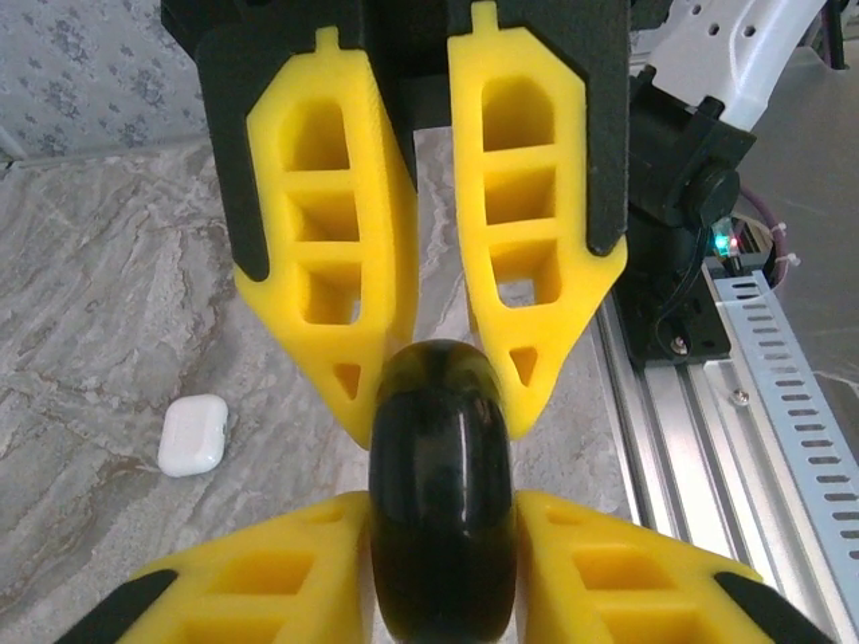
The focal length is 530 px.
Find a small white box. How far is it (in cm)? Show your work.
Pixel: (192, 436)
Edge pixels: (193, 396), (193, 474)
Span in pixels = 474 − 396 = 78 px
Physical span ≈ 5.6 cm
Distance = focal length × physical span / span in pixels = 530 × 5.6 / 78 = 38.1 cm
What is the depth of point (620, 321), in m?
0.400
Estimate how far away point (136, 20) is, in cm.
58.0
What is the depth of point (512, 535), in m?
0.071
